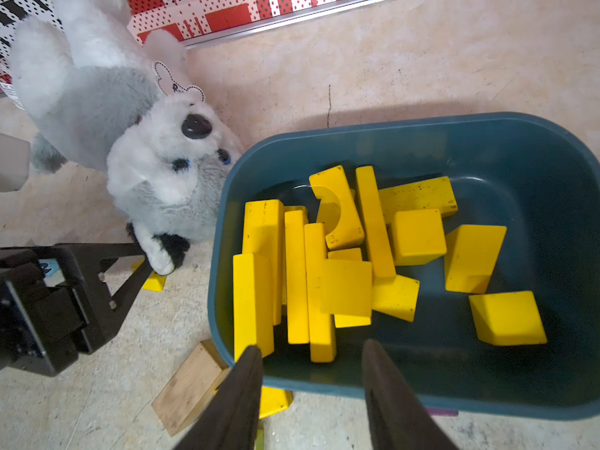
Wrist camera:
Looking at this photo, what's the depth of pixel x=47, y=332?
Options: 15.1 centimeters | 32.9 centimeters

15.1 centimeters

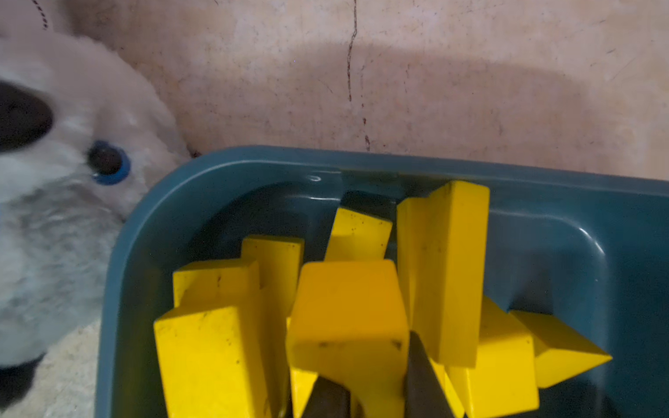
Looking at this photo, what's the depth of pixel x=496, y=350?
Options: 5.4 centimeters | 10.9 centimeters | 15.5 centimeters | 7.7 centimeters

10.9 centimeters

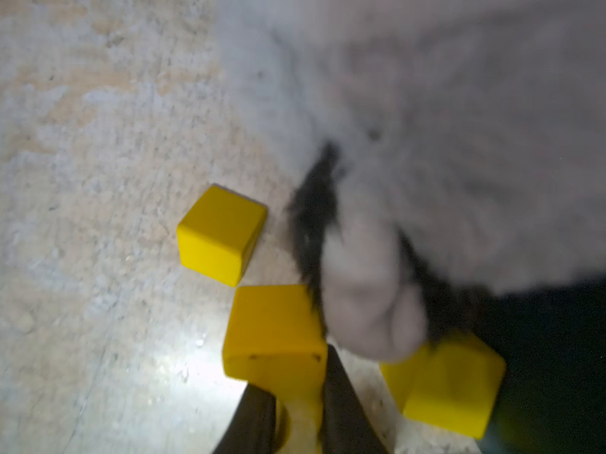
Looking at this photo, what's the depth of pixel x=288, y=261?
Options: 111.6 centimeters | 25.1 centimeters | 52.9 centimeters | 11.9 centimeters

11.9 centimeters

